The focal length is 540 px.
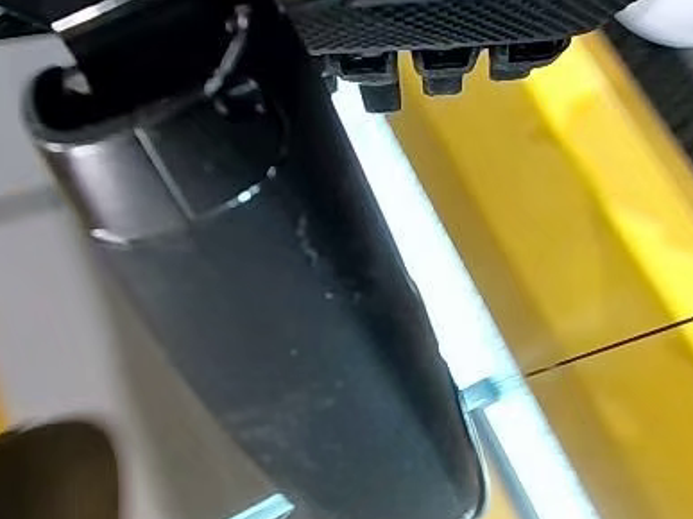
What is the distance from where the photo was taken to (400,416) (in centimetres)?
8.0

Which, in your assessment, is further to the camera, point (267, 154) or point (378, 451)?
point (378, 451)

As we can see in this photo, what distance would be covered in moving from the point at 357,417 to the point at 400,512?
0.026m

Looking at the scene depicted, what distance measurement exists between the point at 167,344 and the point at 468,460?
56 mm

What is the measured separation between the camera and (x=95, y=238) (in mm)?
59

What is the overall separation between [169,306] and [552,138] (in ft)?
2.336

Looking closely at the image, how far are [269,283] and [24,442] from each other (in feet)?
0.446

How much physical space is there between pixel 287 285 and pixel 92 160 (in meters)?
0.023

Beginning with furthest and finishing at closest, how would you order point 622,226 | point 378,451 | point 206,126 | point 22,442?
point 622,226 → point 22,442 → point 378,451 → point 206,126

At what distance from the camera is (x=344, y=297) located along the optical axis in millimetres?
67

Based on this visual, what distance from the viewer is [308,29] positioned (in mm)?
80

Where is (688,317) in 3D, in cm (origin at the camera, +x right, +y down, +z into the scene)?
(37.7, 6.4, 57.3)

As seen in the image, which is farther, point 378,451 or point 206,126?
point 378,451

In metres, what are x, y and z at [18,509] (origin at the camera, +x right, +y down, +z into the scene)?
(-0.083, 0.063, 0.148)

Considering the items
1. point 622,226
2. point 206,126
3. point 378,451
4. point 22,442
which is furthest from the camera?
point 622,226

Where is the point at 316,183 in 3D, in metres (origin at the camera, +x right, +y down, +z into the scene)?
(-0.003, -0.009, 0.061)

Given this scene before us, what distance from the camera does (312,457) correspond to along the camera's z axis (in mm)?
81

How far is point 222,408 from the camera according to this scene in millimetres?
76

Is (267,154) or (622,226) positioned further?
(622,226)

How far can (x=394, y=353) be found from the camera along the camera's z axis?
0.245 ft

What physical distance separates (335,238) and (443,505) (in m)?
0.057

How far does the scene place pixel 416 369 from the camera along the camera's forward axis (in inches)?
3.10

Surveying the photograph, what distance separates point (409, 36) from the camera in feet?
0.274
